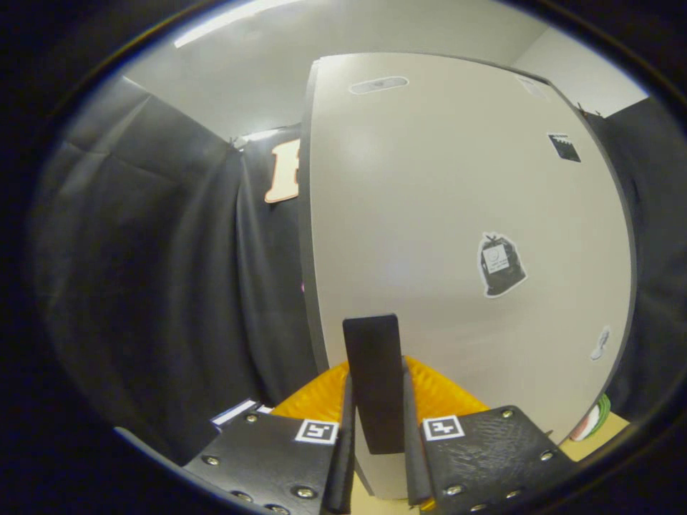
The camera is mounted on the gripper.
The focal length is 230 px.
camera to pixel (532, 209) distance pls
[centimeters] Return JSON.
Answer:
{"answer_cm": 12.7}
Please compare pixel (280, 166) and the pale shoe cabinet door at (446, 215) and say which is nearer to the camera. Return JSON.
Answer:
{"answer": "pale shoe cabinet door at (446, 215)"}
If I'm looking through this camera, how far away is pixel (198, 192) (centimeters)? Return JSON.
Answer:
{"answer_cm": 67.2}
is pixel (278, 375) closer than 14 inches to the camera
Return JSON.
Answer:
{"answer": false}
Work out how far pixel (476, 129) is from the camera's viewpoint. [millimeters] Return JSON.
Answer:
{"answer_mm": 144}
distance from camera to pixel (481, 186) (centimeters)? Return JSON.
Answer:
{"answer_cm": 14.0}
